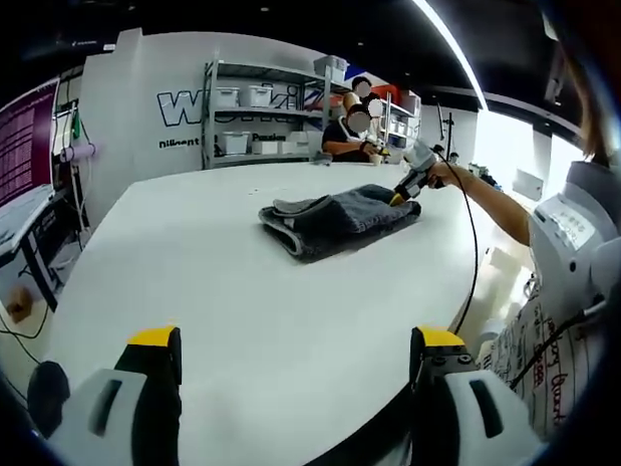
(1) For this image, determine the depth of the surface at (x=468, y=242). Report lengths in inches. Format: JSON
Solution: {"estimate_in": 15.6}
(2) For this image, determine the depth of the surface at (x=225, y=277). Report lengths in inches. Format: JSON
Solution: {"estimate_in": 9.8}
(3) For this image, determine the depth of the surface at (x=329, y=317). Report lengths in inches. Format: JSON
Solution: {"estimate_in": 8.1}
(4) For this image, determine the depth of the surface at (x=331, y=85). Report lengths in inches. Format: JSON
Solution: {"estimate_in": 101.7}
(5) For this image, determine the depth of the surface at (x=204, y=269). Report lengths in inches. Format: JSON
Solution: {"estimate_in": 10.1}
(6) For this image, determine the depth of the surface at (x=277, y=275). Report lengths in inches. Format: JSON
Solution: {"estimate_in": 10.4}
